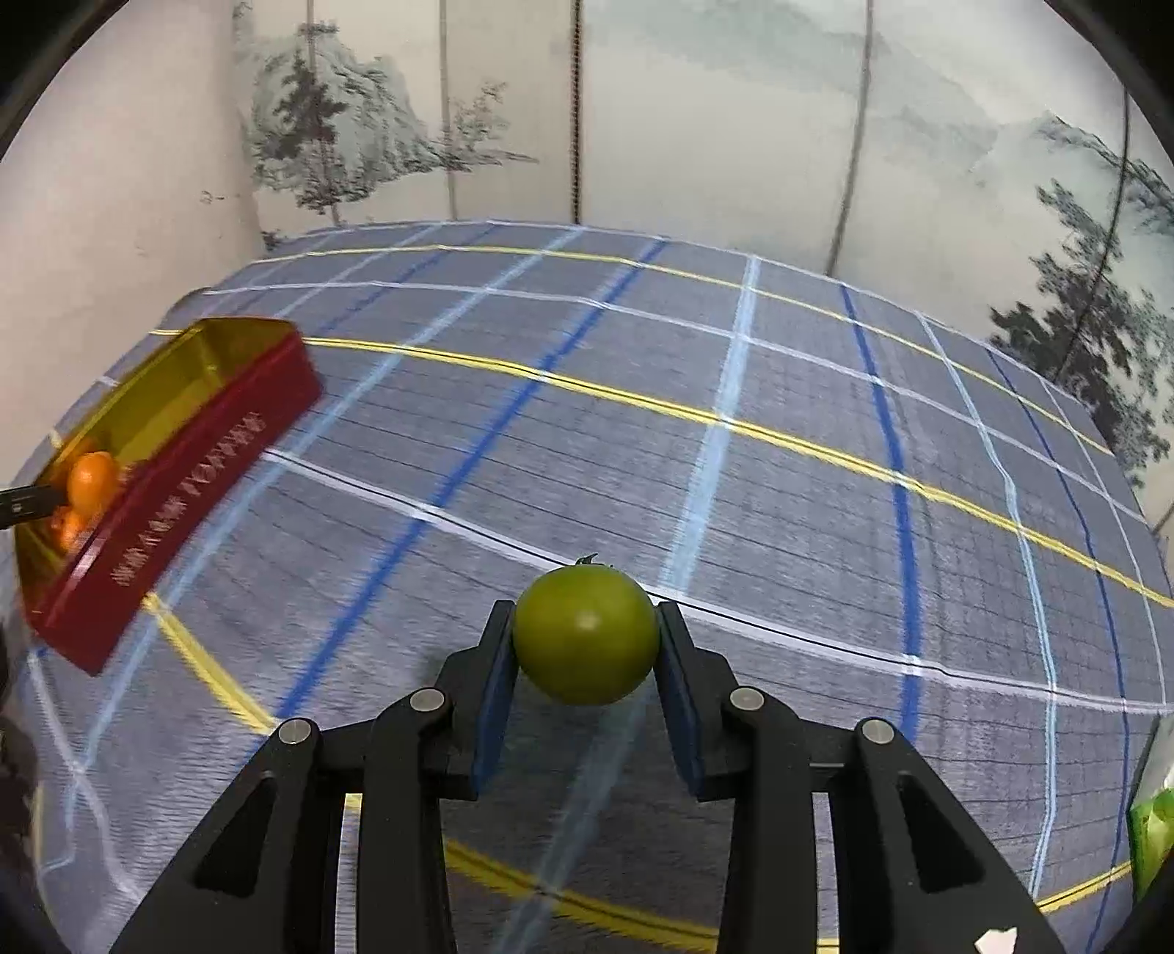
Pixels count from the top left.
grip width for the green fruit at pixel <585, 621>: 3.6 cm
